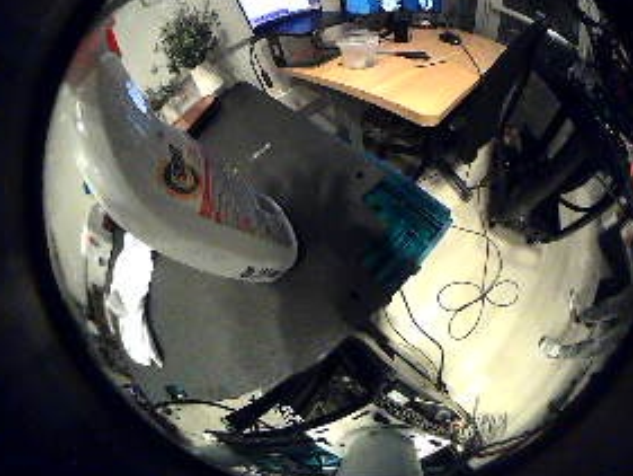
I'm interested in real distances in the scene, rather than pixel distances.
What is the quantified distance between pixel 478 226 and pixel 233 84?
1528 millimetres

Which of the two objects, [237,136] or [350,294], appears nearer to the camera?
[350,294]

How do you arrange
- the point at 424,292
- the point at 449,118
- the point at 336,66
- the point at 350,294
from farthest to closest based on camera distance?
1. the point at 424,292
2. the point at 336,66
3. the point at 449,118
4. the point at 350,294

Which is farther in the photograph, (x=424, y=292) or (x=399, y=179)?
(x=424, y=292)

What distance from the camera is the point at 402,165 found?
99.2 centimetres

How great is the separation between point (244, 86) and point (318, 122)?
24.07 inches

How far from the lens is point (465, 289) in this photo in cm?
71.0

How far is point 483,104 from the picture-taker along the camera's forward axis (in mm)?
215

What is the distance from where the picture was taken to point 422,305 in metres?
0.779

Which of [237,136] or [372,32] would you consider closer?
[237,136]

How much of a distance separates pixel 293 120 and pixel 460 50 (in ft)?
2.408

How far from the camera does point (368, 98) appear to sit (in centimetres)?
25.5

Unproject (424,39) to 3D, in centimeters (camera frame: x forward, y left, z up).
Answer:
(28.4, -43.2, 82.2)

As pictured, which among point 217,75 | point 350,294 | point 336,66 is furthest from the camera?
point 217,75

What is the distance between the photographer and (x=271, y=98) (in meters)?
0.329

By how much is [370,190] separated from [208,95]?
693 millimetres

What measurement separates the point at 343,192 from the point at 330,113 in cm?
103.2

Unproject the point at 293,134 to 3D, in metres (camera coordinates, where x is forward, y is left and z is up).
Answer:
(0.248, 0.044, 0.167)

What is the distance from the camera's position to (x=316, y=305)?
0.548 feet

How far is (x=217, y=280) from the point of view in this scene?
213mm

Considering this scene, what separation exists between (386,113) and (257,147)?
2.546 ft

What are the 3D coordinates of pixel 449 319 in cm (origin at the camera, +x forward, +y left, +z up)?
(70.9, -65.0, -48.2)

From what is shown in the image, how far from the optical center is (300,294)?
0.175m
